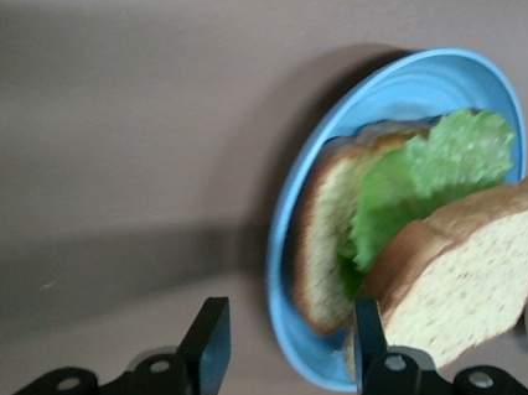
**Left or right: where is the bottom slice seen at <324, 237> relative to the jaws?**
right

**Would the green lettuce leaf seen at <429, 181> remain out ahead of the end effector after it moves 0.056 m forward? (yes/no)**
Yes.

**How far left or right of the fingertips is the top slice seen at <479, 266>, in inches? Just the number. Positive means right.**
+3

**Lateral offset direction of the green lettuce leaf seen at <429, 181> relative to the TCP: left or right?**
right

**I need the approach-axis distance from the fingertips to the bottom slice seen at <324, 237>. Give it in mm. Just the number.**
58

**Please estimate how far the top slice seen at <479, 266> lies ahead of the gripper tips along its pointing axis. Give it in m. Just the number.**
0.06

